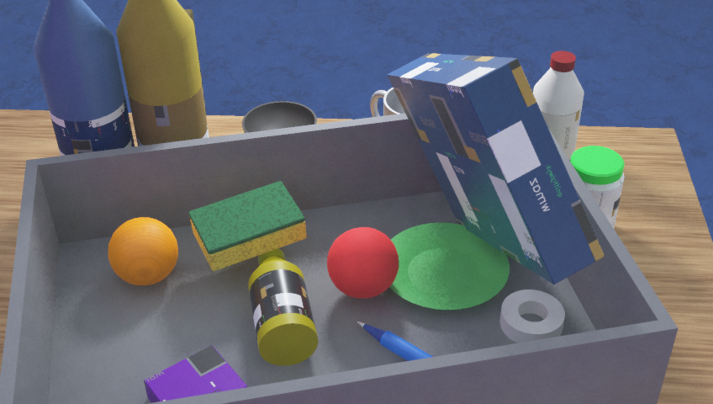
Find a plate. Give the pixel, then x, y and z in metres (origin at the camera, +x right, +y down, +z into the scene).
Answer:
[447, 267], at (0.105, 0.075, 1.096)

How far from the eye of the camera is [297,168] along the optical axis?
45.18 inches

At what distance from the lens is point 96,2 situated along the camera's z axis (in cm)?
306.0

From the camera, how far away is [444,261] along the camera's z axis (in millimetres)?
1104

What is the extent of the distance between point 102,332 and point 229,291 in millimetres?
145

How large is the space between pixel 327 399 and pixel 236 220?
295 millimetres

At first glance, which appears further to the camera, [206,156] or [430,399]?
[206,156]

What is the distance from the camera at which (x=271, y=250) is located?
1057mm

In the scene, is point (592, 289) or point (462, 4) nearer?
point (592, 289)

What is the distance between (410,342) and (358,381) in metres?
0.20

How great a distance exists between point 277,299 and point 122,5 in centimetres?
228.6

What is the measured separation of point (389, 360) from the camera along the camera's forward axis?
99.0cm

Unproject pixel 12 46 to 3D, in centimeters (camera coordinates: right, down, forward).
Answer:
(-102.9, -46.4, 283.6)

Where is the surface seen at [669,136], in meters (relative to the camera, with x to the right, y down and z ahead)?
(0.432, -0.090, 1.310)

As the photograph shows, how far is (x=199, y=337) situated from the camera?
1.02 meters

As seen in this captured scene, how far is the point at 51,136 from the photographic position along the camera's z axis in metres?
1.33

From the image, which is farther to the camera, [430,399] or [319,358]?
[319,358]

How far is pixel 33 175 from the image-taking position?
1.06 meters
